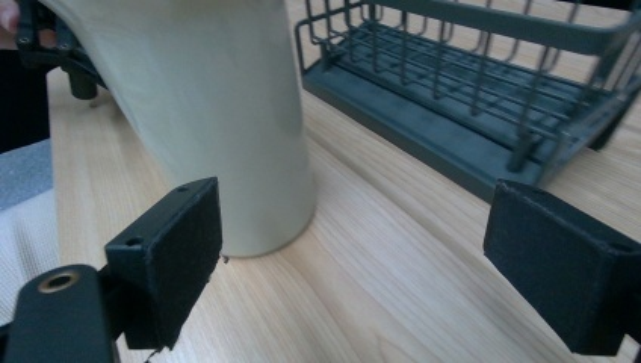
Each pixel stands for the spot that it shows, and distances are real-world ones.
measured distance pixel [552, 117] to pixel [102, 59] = 23.5 cm
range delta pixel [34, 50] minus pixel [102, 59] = 11.9 cm
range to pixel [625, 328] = 6.3 cm
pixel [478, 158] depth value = 20.7 cm
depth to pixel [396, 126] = 24.4 cm
